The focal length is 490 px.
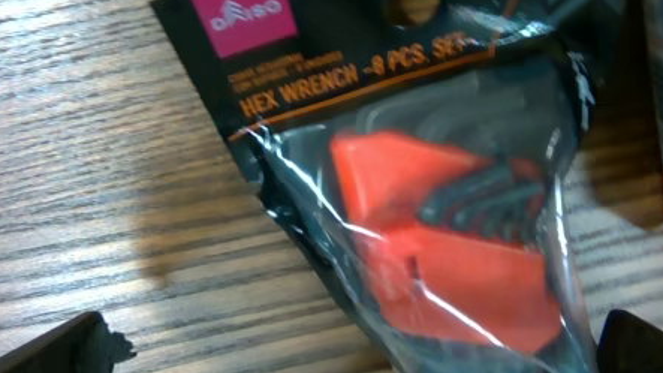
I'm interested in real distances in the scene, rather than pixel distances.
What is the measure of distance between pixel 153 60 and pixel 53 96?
20 mm

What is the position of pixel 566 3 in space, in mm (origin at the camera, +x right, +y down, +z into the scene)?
(45, -35, 88)

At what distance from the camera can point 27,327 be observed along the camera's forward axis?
116mm

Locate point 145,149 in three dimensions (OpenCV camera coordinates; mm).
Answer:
(-38, -8, 100)

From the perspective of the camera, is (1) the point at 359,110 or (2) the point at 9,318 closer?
(1) the point at 359,110

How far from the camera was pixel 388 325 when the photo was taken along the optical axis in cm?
9.6

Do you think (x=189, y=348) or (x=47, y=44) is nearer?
(x=47, y=44)

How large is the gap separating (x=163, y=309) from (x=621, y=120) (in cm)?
11.4

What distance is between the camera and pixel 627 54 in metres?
0.10

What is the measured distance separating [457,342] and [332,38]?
6.3cm

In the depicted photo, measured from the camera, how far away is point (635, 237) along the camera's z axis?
119mm

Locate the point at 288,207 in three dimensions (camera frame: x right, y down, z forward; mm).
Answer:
(-9, 4, 98)

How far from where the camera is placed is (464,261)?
0.09 metres

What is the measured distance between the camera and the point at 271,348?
12.4 cm

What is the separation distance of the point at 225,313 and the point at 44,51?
68 millimetres

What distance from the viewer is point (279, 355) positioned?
12.5 centimetres

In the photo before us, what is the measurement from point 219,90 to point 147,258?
43mm

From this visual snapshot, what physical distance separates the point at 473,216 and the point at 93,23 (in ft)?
0.26

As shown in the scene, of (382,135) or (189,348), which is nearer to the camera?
(382,135)

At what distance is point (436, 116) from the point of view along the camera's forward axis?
9.0cm

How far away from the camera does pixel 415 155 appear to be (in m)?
0.09
